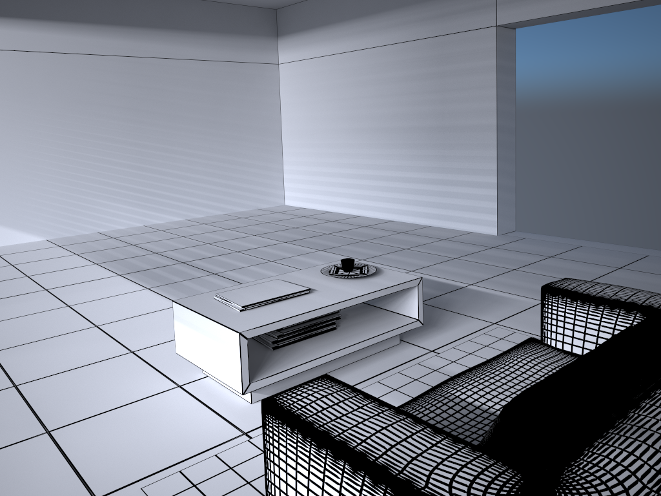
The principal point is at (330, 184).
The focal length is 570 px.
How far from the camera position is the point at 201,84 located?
8.05 metres

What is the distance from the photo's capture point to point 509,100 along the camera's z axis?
20.2 feet

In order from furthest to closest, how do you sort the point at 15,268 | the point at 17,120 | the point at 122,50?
1. the point at 122,50
2. the point at 17,120
3. the point at 15,268

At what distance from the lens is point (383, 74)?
721cm

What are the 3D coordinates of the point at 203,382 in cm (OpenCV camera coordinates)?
(-64, 99, 285)

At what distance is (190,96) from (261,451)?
639cm

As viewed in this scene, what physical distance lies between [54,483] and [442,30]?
5.70 m

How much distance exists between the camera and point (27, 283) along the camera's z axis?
4849 millimetres

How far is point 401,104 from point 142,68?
3427 mm

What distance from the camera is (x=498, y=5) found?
5.89 meters

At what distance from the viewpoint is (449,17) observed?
251 inches

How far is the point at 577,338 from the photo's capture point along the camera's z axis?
231cm

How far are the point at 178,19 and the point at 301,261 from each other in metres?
4.28

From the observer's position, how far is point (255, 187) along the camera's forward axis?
8.75 meters

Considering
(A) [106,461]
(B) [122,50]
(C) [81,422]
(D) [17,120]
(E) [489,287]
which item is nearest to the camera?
(A) [106,461]

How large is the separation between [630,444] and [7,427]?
2457mm

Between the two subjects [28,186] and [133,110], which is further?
[133,110]

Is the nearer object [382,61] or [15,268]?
[15,268]

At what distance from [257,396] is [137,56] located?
590 centimetres

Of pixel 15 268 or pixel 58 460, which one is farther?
pixel 15 268

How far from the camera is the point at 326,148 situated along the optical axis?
820 centimetres

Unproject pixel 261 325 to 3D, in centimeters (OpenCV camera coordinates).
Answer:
(-30, 62, 251)

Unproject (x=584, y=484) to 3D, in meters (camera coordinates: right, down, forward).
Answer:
(0.49, 0.58, 1.11)
